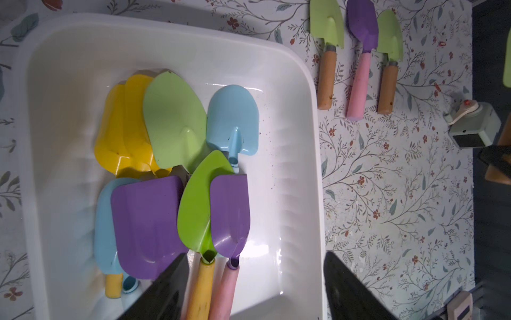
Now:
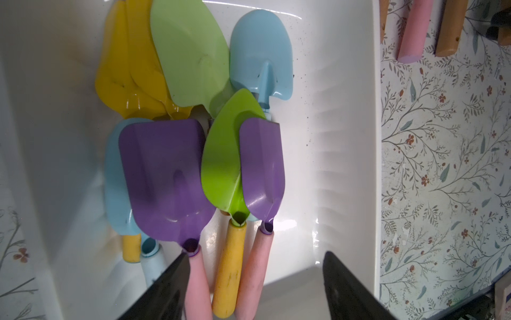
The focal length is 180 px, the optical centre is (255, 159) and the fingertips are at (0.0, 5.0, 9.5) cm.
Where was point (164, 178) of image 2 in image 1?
[146, 226]
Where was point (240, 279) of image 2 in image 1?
[209, 309]
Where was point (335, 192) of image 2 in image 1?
[294, 229]
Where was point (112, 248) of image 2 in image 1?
[96, 286]
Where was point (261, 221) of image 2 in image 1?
[228, 258]
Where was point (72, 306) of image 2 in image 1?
out of view
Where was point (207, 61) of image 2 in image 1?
[187, 130]
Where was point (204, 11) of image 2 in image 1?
[187, 91]
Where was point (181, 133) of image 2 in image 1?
[162, 189]
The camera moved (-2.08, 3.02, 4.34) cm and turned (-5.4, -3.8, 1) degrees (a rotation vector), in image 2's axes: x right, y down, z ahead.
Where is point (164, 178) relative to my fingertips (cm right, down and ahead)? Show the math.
Same point in image 1: (146, 226)
Lens distortion: small, but non-square pixels can throw off triangulation
Estimated depth: about 13.3 cm
Right of the camera = (x - centre x) * depth / focal length = (164 - 255) * 13.3 / 180 = -6.7 cm
Down from the camera = (y - centre y) * depth / focal length = (178 - 159) * 13.3 / 180 = 1.4 cm
From the fingertips = (right, down, depth) - fingertips = (-6.7, 1.4, 13.3) - (0.0, 5.0, 9.5) = (-6.7, -3.6, 3.8) cm
Between the fingers? no
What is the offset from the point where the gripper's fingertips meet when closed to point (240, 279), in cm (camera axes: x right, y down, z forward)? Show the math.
Same point in image 1: (209, 309)
Lens distortion: small
Without the rotation = (209, 309) rotated by (5.4, 3.8, -1) degrees = (226, 281)
Disparity in x = 226 - 240 = -14 px
Pixels from centre = 226 - 255 = -29 px
Depth = (focal length * move right - pixels from centre * move ahead) / disparity = (180 * (-2.08) - (-29) * 4.34) / (-14) = (-374.4 - (-125.86)) / (-14) = -248.54 / (-14) = 17.8 cm
Right of the camera: about -1.5 cm
Down from the camera: about 11.2 cm
From the fingertips = (right, down, depth) - fingertips = (-1.5, 11.2, 17.8) - (0.0, 5.0, 9.5) = (-1.5, 6.2, 8.3) cm
Between the fingers? no
